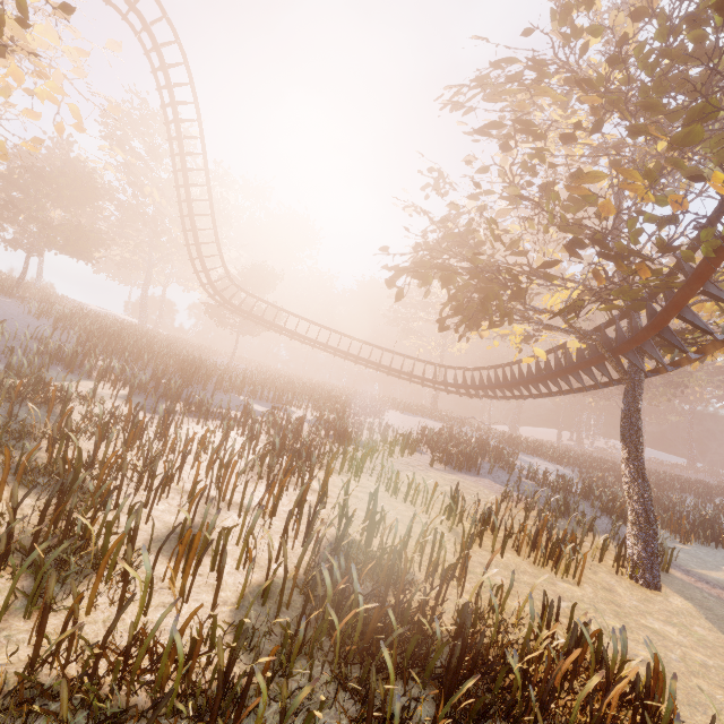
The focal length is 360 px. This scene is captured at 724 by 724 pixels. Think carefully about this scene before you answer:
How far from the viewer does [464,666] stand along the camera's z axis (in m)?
5.52

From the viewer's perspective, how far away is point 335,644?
491 cm

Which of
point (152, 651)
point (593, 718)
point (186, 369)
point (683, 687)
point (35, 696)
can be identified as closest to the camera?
point (35, 696)

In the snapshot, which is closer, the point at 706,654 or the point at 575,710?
the point at 575,710

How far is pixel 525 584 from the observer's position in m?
8.61

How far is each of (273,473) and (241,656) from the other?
21.9ft

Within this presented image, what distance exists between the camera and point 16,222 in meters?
29.2

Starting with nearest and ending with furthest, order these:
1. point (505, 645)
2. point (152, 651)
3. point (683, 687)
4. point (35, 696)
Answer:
point (35, 696)
point (152, 651)
point (505, 645)
point (683, 687)

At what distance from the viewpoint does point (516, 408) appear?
5816 centimetres

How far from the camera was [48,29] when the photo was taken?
8.41 metres

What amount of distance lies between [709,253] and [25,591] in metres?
13.1

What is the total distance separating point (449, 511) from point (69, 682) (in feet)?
32.0

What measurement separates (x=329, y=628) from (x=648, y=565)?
10.5 metres

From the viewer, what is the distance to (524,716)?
4730 millimetres

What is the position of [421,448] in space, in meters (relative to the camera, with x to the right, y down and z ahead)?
(3.61, 5.26, 22.02)

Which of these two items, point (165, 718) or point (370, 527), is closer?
point (165, 718)

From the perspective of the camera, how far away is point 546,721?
195 inches

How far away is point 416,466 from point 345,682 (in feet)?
40.7

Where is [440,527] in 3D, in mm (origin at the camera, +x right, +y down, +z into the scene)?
(2308, 4864, 10625)

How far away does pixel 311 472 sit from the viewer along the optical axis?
36.7 feet

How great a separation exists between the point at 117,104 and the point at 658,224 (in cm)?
5514

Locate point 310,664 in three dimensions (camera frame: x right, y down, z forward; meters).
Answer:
(-0.65, 3.80, 4.55)

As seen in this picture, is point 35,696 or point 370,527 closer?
point 35,696
